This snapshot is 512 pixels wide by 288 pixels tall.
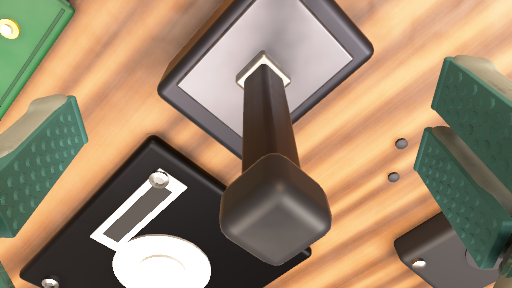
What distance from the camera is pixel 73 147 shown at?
0.123 metres

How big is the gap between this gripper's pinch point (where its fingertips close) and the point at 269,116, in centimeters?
5.8

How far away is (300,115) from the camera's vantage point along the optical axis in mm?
291

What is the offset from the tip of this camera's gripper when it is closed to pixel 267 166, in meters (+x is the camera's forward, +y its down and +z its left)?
(0.009, 0.018, -0.005)

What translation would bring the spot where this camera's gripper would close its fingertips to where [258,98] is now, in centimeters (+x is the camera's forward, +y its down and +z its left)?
(8.2, -1.7, -0.2)

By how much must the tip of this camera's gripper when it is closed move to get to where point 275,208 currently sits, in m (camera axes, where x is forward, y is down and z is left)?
(0.001, 0.032, -0.007)

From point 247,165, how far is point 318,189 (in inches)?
1.42

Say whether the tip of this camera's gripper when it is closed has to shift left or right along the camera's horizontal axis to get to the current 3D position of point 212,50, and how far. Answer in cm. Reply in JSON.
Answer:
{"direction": "left", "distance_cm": 3.0}

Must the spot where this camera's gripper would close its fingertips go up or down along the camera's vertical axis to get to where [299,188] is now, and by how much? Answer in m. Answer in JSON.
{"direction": "down", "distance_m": 0.026}

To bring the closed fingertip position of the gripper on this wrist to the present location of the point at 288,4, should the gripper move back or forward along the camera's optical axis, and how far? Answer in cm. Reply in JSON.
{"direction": "forward", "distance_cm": 11.1}

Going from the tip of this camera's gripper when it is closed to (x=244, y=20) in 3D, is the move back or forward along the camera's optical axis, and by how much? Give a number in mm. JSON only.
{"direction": "forward", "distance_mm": 116}

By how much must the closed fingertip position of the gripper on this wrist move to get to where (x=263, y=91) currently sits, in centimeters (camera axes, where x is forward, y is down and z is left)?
(8.4, -2.1, -0.5)

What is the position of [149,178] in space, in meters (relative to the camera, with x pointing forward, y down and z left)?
(0.365, 0.034, 0.105)

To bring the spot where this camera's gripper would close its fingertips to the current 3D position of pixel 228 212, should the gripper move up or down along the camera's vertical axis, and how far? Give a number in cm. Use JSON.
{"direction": "down", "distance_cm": 3.5}

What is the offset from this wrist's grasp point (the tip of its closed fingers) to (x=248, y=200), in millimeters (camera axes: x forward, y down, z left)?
(4, 30, 2)

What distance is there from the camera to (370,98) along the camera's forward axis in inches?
13.76

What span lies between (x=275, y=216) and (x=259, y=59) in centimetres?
14.5

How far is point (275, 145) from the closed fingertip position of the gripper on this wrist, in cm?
3.8

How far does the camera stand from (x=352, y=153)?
0.383 meters
